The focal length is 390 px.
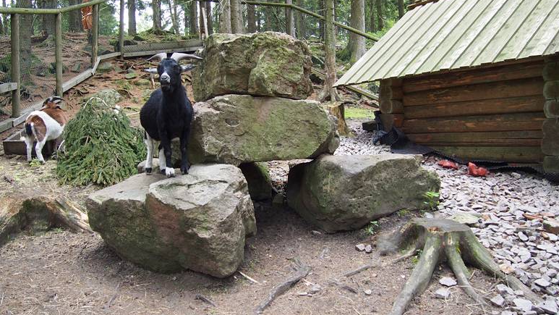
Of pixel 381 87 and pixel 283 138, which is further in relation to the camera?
pixel 381 87

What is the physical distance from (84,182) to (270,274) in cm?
376

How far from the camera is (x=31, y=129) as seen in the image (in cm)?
687

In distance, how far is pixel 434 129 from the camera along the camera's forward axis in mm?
7874

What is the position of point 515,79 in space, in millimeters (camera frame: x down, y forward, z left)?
(-1296, 6485, -3911)

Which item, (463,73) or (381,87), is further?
(381,87)

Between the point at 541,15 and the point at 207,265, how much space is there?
6399 millimetres

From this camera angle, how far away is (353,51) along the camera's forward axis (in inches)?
619

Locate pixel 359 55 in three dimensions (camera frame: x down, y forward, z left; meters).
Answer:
(-4.08, 15.58, -3.18)

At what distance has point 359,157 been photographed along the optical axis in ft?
17.0

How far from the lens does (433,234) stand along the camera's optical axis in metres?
4.03

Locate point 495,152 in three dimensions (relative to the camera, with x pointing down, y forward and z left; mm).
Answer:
(-89, 6865, -3795)

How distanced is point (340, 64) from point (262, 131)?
1317 cm

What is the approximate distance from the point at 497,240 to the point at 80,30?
1255 centimetres

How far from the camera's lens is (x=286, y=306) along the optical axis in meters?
3.50

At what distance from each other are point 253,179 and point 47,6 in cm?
812

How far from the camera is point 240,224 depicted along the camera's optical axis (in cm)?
388

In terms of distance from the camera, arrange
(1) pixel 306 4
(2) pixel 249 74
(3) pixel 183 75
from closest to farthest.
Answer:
(2) pixel 249 74, (3) pixel 183 75, (1) pixel 306 4

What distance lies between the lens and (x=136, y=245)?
4010 mm

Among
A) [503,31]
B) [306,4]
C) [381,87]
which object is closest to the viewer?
[503,31]

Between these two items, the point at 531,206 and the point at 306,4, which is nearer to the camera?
the point at 531,206

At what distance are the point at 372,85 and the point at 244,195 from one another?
12.8 metres

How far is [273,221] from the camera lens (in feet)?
18.2
